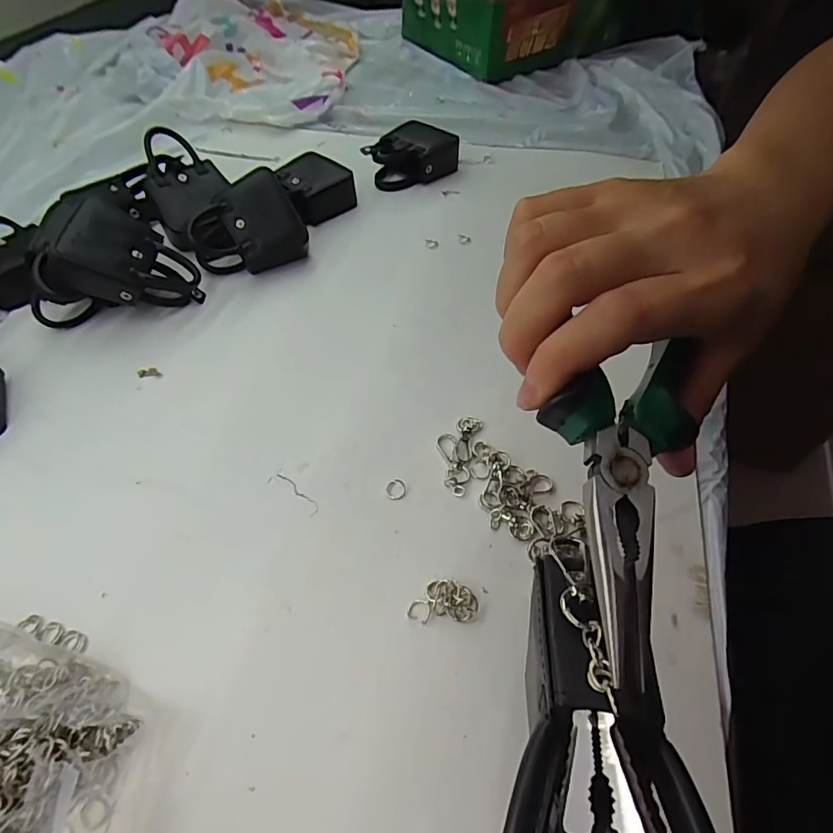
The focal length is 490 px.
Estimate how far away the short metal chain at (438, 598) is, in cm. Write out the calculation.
Edge pixels: (408, 607), (479, 605)
Actual size ≈ 3.9 cm
Apparent size = √((479 - 408)² + (607 - 605)²) = 71 px
Depth = focal length × actual size / apparent size = 490 × 3.9 / 71 = 26.9 cm
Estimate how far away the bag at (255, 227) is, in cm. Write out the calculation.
Edge pixels: (198, 262), (294, 206)
Actual size ≈ 10.0 cm
Apparent size = √((294 - 198)² + (262 - 206)²) = 111 px
Depth = focal length × actual size / apparent size = 490 × 10.0 / 111 = 44.1 cm
